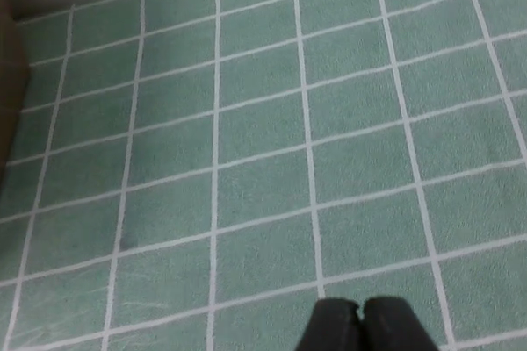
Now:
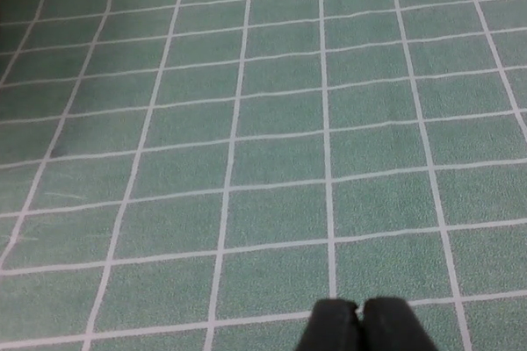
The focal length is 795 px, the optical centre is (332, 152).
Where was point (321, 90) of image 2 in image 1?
[402, 124]
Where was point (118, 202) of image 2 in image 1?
[204, 309]
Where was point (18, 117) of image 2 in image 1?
[75, 196]
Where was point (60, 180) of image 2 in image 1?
[136, 282]
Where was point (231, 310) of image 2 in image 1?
out of view
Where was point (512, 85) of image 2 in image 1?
out of view
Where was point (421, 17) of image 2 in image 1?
[501, 0]
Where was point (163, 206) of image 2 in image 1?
[255, 312]
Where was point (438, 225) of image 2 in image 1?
out of view
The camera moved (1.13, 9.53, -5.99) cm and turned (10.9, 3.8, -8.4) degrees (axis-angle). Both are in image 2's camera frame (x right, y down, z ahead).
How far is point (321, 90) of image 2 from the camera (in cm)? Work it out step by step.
In image 1: (402, 124)
Lens distortion: small
Without the rotation = (402, 124) rotated by (-10.9, -3.8, 8.4) degrees = (342, 282)
Parallax in y = 282 - 90 = 192 px
Pixels from centre = 282 - 152 = 130 px
Depth = (focal length * move down - pixels from centre * move ahead) / parallax = (795 * 9.53 - 130 * (-5.99)) / 192 = (7576.35 - (-778.7)) / 192 = 8355.05 / 192 = 43.5 cm
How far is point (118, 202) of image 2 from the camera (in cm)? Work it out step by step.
In image 1: (204, 309)
Lens distortion: small
Without the rotation = (204, 309) rotated by (-10.9, -3.8, 8.4) degrees = (106, 451)
Parallax in y = 451 - 202 = 249 px
Pixels from centre = 451 - 152 = 299 px
Depth = (focal length * move down - pixels from centre * move ahead) / parallax = (795 * 9.53 - 299 * (-5.99)) / 249 = (7576.35 - (-1791.01)) / 249 = 9367.36 / 249 = 37.6 cm
